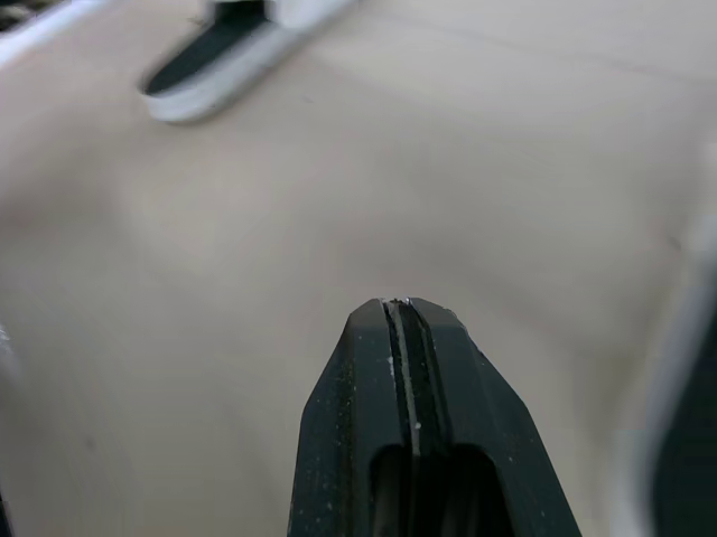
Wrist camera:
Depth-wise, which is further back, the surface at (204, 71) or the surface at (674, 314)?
surface at (204, 71)
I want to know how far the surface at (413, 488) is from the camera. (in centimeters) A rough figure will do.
6
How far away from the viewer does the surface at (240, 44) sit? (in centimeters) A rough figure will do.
33
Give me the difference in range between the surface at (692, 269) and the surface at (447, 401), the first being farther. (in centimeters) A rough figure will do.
10
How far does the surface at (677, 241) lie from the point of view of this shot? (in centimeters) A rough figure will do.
17
